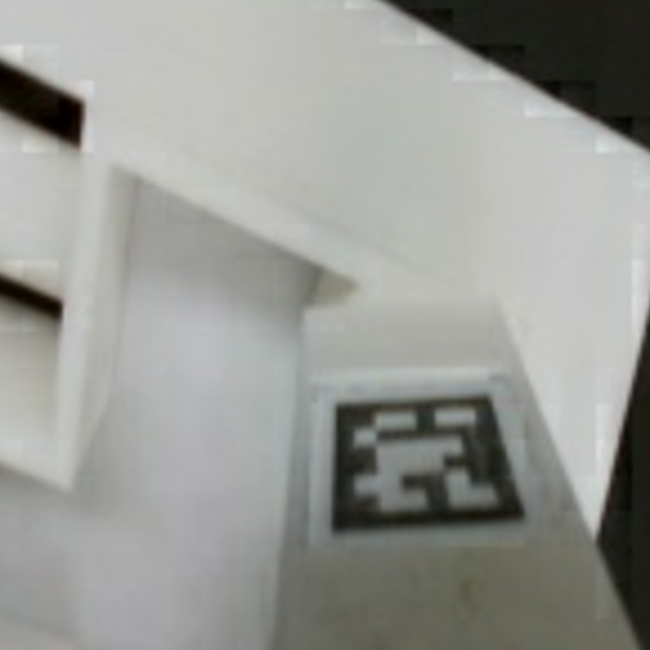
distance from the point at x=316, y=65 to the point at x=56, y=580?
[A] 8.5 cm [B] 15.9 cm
A

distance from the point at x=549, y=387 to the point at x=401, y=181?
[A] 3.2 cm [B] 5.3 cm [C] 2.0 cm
A

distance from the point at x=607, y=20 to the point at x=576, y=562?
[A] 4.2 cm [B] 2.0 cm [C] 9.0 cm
C

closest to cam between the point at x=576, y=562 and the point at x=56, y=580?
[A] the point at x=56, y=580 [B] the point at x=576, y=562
B

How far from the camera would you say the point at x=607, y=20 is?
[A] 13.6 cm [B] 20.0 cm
A

